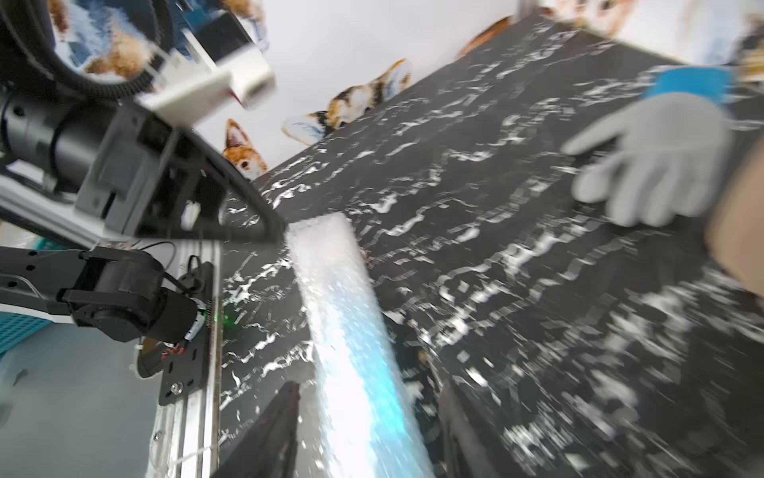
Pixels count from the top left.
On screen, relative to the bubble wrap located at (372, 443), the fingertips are higher.
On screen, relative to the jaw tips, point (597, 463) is lower.
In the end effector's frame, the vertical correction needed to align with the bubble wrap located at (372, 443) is 12.8 centimetres down.
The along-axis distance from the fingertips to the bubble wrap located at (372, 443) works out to 5.5 centimetres.
